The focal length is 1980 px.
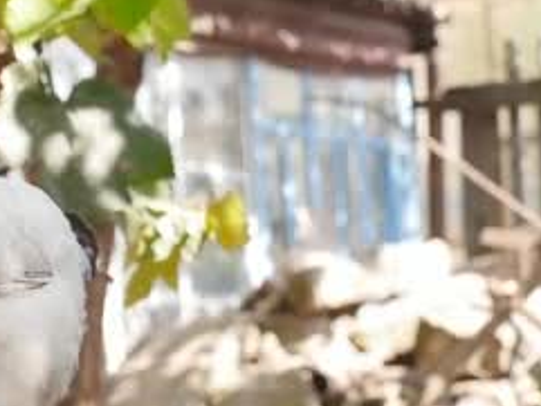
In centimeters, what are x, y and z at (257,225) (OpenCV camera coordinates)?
(-11, 18, 1581)

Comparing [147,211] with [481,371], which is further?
[481,371]

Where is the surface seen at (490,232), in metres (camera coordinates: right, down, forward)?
(1.40, 0.19, 12.84)

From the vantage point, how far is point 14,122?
553 centimetres

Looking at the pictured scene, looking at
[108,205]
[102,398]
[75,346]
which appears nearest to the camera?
[75,346]

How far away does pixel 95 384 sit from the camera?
6963mm

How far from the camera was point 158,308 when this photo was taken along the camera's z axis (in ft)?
48.0

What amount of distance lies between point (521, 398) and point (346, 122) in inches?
243

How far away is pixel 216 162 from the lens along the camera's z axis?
52.3ft

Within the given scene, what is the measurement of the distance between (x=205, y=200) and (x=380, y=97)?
41.6 ft

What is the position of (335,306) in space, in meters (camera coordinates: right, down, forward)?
(0.41, 0.66, 12.69)

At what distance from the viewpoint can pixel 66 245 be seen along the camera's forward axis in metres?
4.62

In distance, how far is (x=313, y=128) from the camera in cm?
1730

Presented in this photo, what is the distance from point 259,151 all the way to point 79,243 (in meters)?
11.4

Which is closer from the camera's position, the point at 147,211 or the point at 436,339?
the point at 147,211

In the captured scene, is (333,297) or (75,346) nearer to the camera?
(75,346)

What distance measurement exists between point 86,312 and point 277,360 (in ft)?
22.7

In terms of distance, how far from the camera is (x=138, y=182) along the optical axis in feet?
18.3

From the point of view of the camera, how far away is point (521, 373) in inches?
491

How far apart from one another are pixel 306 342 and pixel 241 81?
4.24m

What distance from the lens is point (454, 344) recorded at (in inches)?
486

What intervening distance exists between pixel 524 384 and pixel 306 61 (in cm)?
551

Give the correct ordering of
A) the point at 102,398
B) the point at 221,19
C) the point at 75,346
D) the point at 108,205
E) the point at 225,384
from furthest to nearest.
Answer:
the point at 221,19 > the point at 225,384 > the point at 102,398 > the point at 108,205 > the point at 75,346
